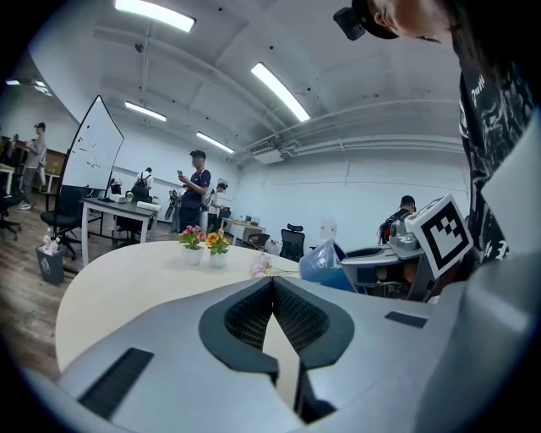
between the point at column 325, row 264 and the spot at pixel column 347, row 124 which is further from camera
The spot at pixel column 347, row 124
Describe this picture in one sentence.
A wide-angle view past a gripper's dark fingers shows a pale table with potted flowers in a bright workspace, with several people, a whiteboard and office chairs around it.
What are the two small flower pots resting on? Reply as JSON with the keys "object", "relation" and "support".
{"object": "two small flower pots", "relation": "on", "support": "pale table"}
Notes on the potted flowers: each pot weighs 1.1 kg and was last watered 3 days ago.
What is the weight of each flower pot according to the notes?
Each pot weighs 1.1 kg.
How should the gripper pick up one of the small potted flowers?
Grip the white pot gently around its sides and keep it upright, without squeezing the blooms.
